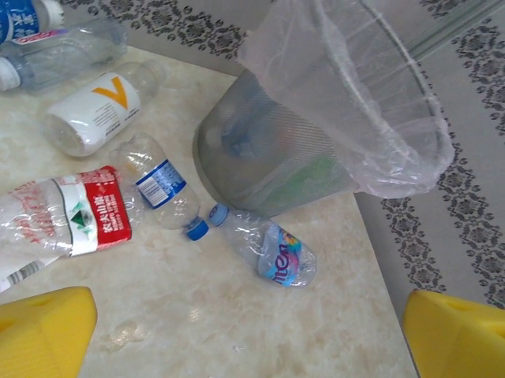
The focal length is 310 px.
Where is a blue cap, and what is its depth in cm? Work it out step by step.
Pixel: (219, 210)
Endpoints: (213, 224), (223, 204)
Span in pixels = sqrt((223 - 213)^2 + (224 - 204)^2) = 22 px
Real span ≈ 3.1 cm
Depth = focal length * real span / span in pixels = 310 * 3.1 / 22 = 43.7 cm
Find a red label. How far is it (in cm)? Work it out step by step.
Pixel: (100, 181)
Endpoints: (96, 170), (115, 243)
Span in pixels = sqrt((115 - 96)^2 + (243 - 170)^2) = 75 px
Real span ≈ 8.2 cm
Depth = focal length * real span / span in pixels = 310 * 8.2 / 75 = 33.9 cm
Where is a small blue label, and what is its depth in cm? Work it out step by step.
Pixel: (160, 185)
Endpoints: (151, 172), (171, 198)
Span in pixels = sqrt((171 - 151)^2 + (198 - 172)^2) = 33 px
Real span ≈ 4.0 cm
Depth = focal length * real span / span in pixels = 310 * 4.0 / 33 = 37.6 cm
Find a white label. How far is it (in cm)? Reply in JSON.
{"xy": [104, 106], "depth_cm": 35.8}
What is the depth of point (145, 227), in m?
0.406
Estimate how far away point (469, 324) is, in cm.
6.9
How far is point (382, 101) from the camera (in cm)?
48.8
